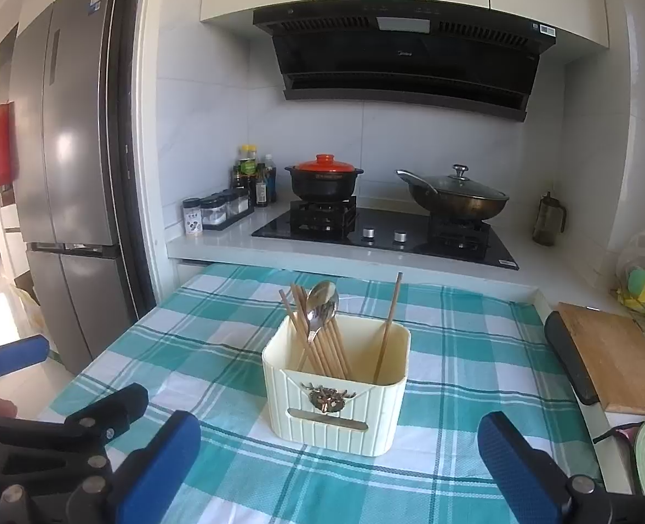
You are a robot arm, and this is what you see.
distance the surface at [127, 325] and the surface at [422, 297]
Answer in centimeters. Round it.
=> 98
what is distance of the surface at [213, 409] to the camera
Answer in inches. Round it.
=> 17
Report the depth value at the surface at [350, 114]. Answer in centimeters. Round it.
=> 122
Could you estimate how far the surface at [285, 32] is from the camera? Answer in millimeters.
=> 943
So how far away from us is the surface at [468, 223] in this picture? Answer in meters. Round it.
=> 0.94
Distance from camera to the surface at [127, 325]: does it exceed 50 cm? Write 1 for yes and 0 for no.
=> 1
